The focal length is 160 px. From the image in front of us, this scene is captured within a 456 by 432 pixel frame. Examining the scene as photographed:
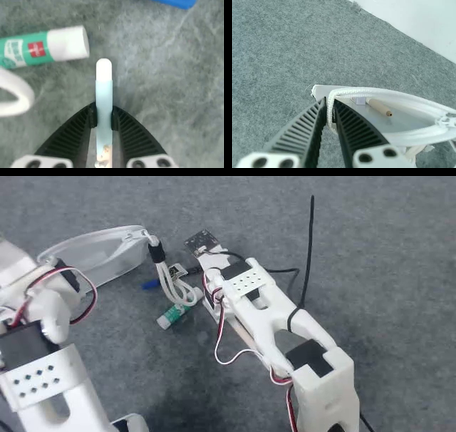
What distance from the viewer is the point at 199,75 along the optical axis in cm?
11.9

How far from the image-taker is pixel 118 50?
0.115m

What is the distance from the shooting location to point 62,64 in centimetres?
11.8

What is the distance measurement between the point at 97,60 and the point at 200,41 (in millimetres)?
75

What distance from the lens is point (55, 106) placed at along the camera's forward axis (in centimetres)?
12.7

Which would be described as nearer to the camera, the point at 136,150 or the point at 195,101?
the point at 136,150

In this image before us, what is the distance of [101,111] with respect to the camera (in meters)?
0.116

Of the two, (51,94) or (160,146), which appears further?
(51,94)

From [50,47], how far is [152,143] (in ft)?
0.276

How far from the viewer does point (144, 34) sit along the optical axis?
0.112 m

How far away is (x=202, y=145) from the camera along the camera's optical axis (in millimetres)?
135

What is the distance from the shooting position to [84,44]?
3.92 inches

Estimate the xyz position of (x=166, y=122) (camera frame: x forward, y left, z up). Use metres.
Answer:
(0.129, -0.042, -0.031)

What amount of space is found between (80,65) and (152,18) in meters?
0.061

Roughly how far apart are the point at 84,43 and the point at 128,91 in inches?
1.93

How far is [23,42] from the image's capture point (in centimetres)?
9.8

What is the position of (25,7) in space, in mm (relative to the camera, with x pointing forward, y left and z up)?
(108, 62, 53)

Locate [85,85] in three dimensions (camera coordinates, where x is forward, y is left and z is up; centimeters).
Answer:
(12.2, 2.3, -0.1)

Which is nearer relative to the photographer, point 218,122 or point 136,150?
point 136,150

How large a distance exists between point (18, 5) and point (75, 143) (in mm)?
100

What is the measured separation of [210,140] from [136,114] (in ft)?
0.220
